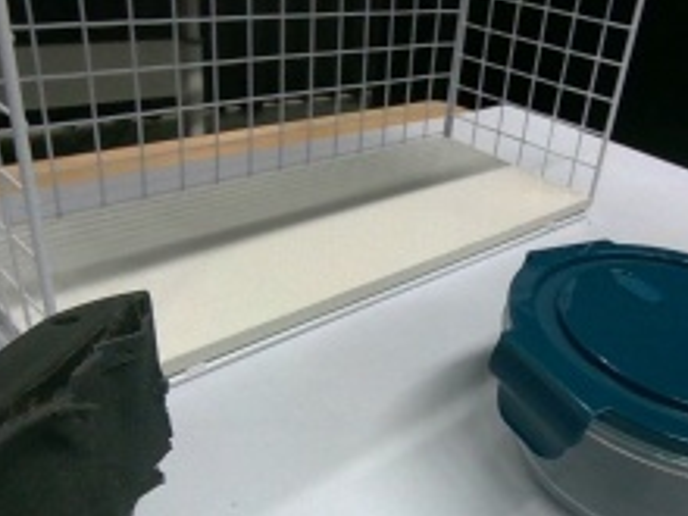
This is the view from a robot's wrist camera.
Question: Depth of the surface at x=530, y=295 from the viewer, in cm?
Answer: 26.2 cm

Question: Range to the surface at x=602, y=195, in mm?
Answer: 551 mm

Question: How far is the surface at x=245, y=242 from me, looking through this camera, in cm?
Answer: 40.0 cm

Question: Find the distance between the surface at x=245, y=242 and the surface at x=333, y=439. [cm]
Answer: 15.4 cm

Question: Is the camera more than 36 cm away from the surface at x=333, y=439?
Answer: No

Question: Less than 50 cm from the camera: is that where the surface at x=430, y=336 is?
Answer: Yes

